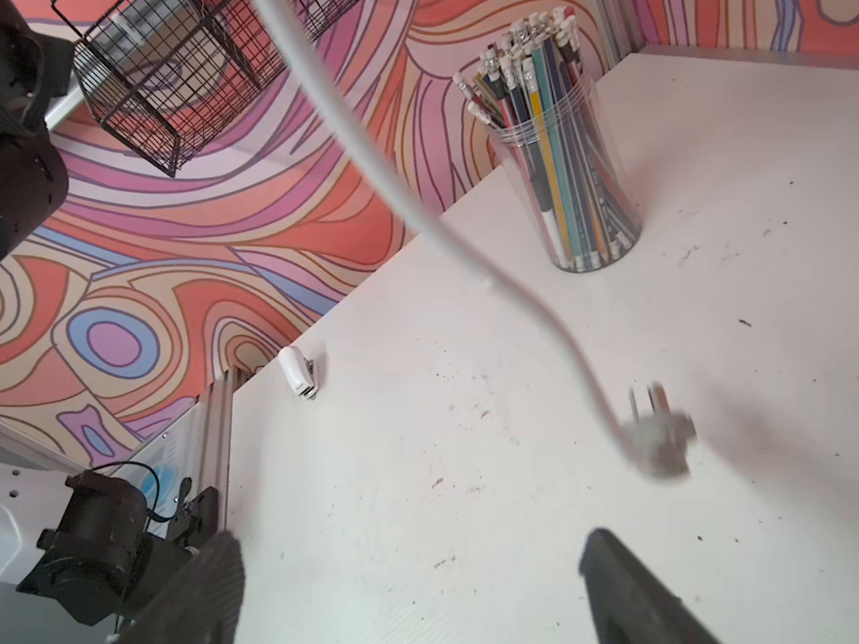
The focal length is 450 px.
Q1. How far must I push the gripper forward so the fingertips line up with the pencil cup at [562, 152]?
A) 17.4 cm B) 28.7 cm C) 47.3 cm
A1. B

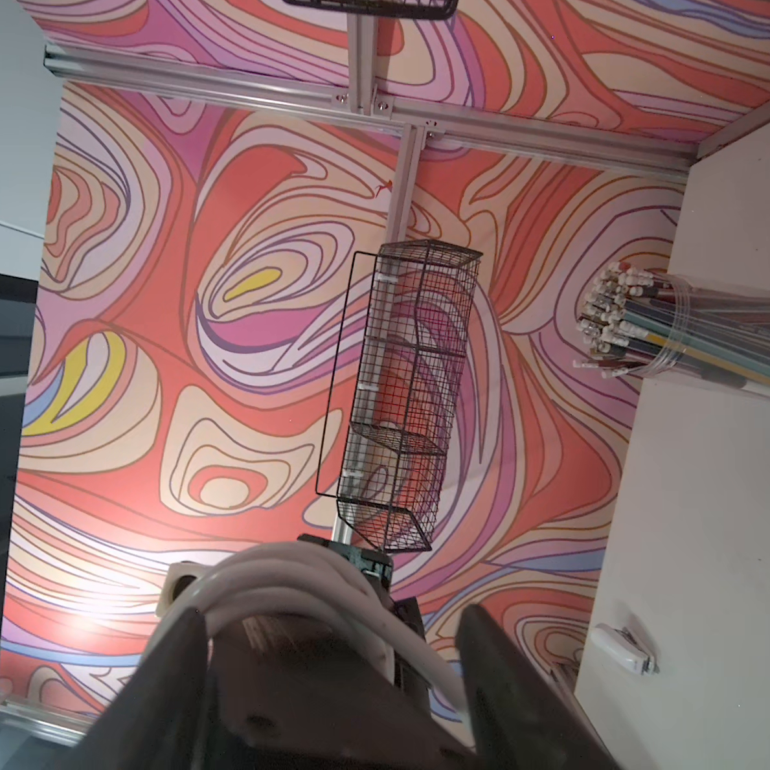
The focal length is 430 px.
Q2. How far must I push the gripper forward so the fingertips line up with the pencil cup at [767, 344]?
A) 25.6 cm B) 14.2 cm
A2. A

